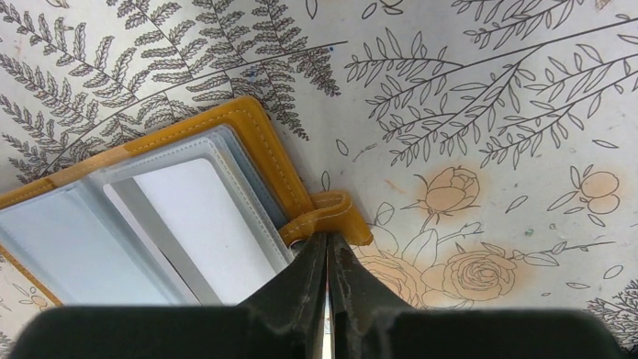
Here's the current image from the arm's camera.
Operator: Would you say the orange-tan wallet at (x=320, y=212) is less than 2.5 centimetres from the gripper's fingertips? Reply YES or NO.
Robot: YES
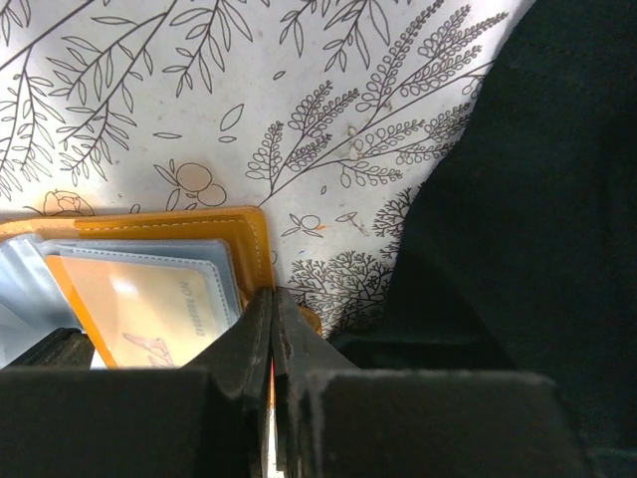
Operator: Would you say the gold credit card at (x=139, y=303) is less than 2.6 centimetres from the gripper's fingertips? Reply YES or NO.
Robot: NO
